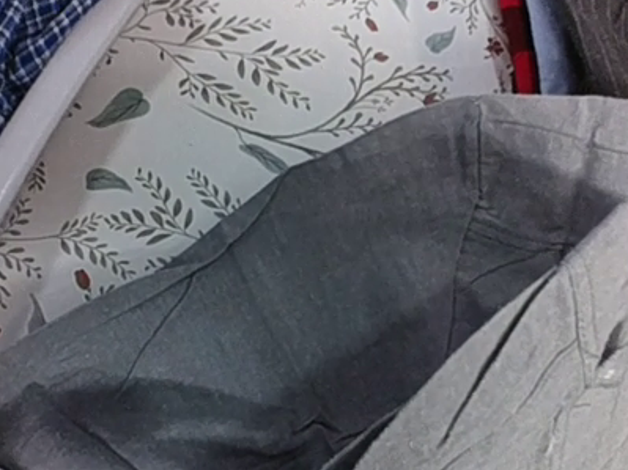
how far apart the surface at column 8, row 288 and the surface at column 244, row 134
Give it in metres. Number only.

0.137

Taking depth into account, what's the distance between the surface at column 460, row 11 and the surface at column 326, row 49 (metres)? Number only.

0.106

Which of the surface at column 460, row 11 or the surface at column 101, row 307 is the shorter distance from the camera?

surface at column 101, row 307

Identify the one closer to the camera: the surface at column 386, row 252 or the surface at column 8, row 288.

surface at column 8, row 288

Can you tell how far the surface at column 485, row 230 is from the camera (metres)? Number only.

0.261

Give the depth of the surface at column 244, row 134 relative to the camera. Give it in metres. Number only.

0.265

